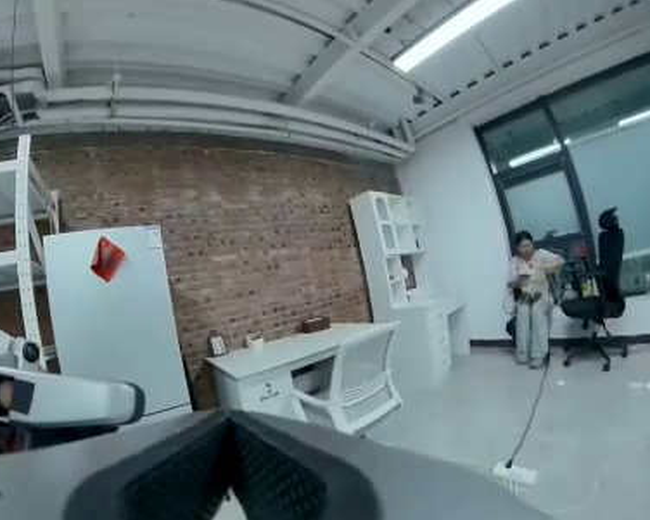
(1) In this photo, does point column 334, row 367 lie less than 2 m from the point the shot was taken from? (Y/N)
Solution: Y.
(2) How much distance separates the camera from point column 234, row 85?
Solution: ~1.86 m.
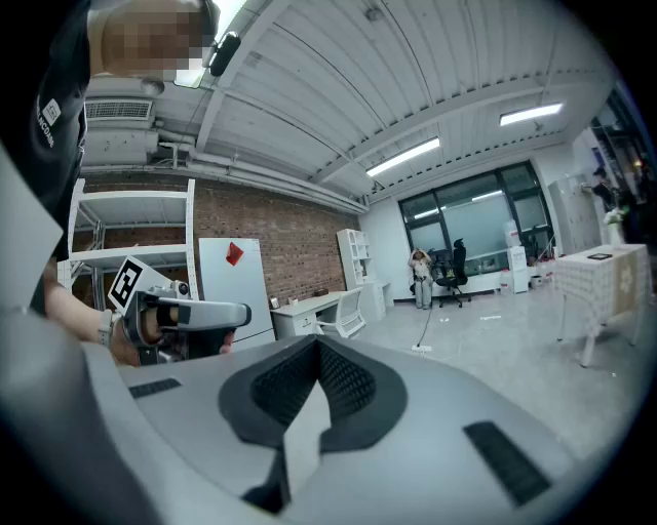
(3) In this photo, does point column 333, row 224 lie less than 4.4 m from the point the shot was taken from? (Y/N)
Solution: Y.
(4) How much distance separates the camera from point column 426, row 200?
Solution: ~3.15 m.
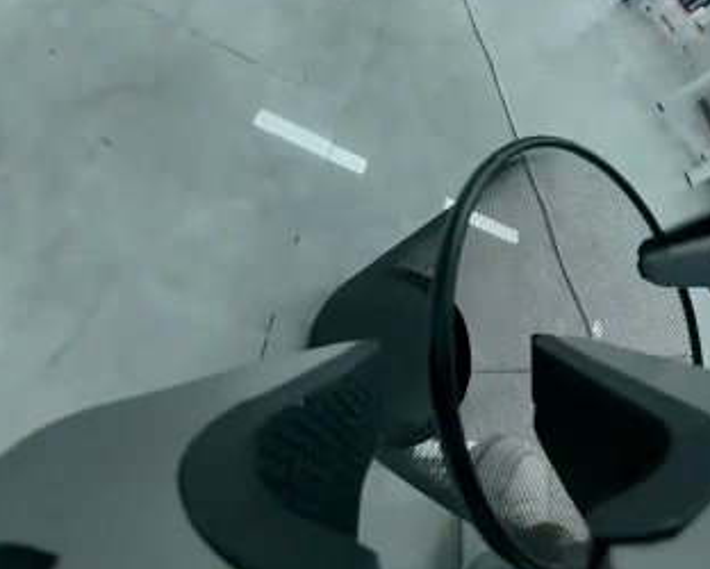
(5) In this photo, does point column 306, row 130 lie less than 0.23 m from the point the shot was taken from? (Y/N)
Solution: N.
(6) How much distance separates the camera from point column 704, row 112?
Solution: ~2.05 m.
